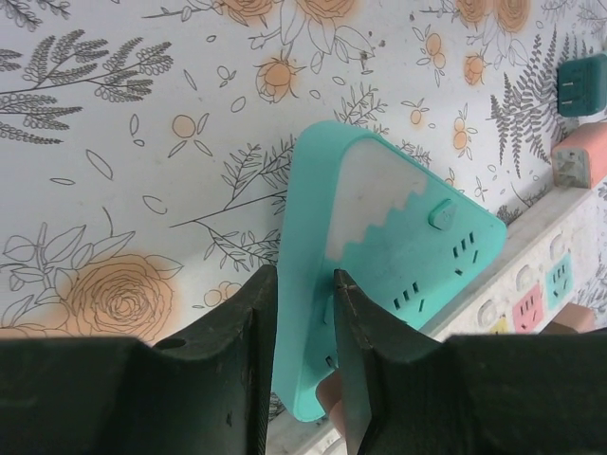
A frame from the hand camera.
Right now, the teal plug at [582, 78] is 27 centimeters from the gripper tips.
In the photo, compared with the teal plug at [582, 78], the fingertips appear lower.
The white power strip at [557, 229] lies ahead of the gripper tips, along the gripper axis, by 9 centimeters.
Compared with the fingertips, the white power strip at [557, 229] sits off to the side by 18 centimeters to the right.
